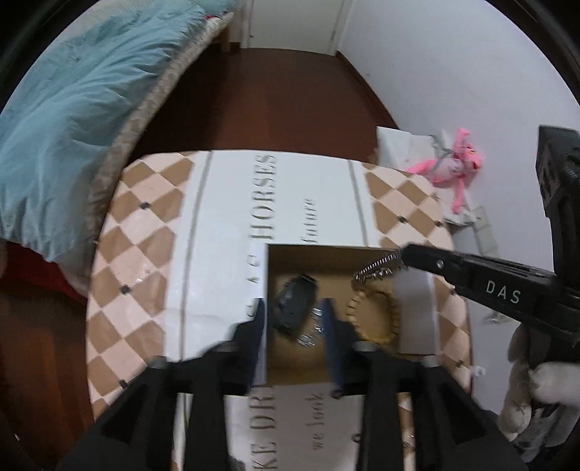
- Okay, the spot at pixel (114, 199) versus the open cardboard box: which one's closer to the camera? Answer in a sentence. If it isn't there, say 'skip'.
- It's the open cardboard box.
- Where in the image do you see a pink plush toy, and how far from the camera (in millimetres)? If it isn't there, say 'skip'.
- (450, 166), 642 millimetres
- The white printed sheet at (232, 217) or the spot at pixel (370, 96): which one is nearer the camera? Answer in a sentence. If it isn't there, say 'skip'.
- Pretty sure it's the white printed sheet at (232, 217).
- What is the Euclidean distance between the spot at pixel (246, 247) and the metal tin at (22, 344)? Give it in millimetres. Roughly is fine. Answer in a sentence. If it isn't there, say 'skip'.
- skip
